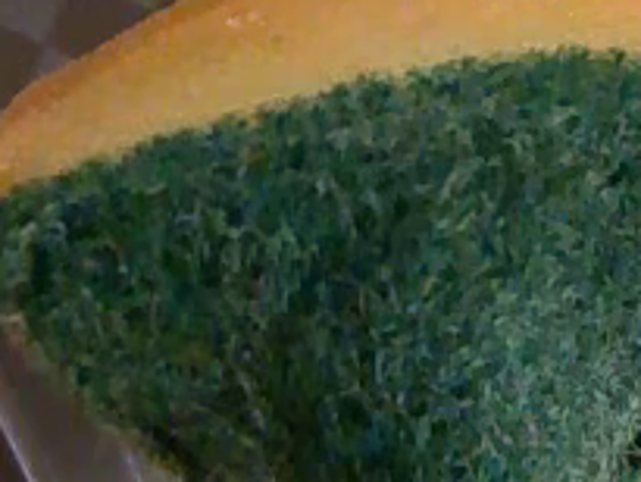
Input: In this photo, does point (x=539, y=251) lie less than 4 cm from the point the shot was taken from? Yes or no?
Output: No.
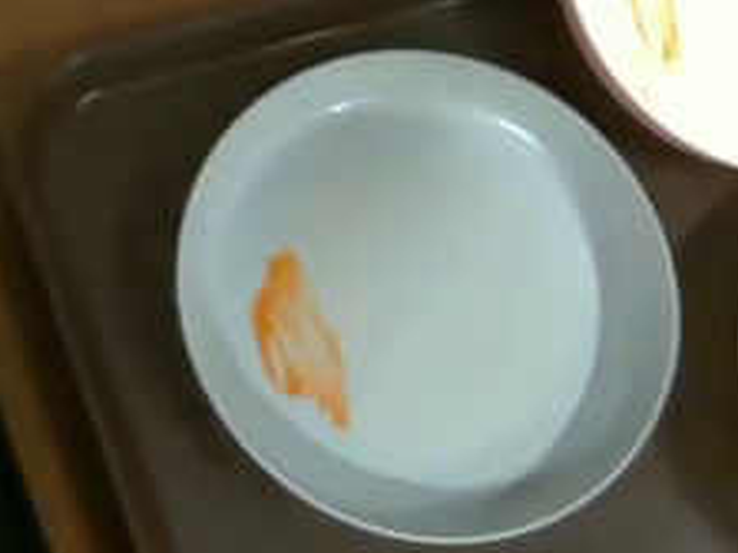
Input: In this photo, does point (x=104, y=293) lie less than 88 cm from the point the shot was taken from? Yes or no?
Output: Yes.
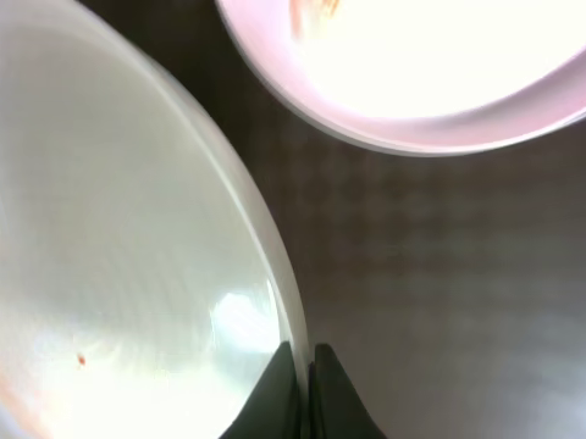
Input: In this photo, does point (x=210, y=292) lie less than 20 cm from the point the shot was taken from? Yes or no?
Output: Yes.
